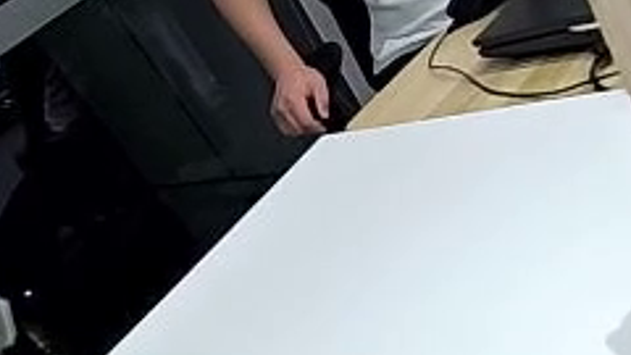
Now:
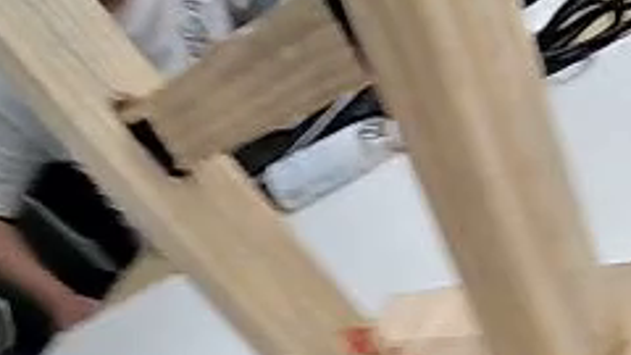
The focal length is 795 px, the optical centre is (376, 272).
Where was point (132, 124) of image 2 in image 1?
out of view
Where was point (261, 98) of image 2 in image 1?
out of view
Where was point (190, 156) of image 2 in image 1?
out of view
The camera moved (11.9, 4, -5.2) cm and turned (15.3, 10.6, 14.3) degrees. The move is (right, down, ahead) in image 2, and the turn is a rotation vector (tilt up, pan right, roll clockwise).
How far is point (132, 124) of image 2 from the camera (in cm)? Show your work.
In image 1: out of view, so can't triangulate
Depth by eye ~ 25.1 cm
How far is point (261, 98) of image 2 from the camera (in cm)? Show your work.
In image 1: out of view, so can't triangulate
Depth by eye ~ 20.8 cm
